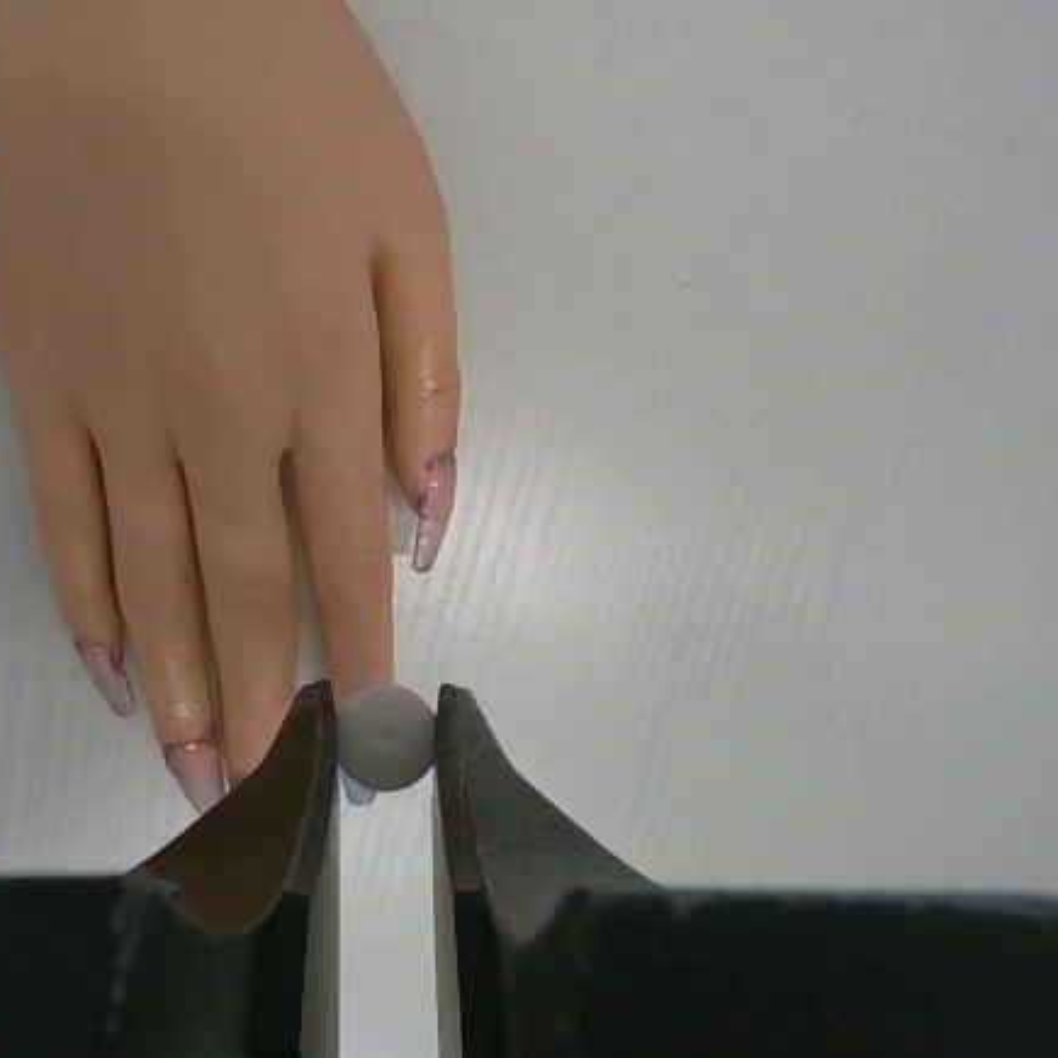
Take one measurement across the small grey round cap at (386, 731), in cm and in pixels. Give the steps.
Real size ~ 1.5 cm
Opposite edges: (386, 687), (386, 791)
Apparent size = 791 - 687 = 104 px
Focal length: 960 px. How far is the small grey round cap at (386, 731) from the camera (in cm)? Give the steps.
Distance from the camera = focal length * real size / apparent size = 960 * 1.5 / 104 = 13.8 cm
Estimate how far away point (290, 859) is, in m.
0.083
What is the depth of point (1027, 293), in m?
0.236
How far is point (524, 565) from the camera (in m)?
0.218
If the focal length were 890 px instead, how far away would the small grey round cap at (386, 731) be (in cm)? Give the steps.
Distance from the camera = focal length * real size / apparent size = 890 * 1.5 / 104 = 12.8 cm
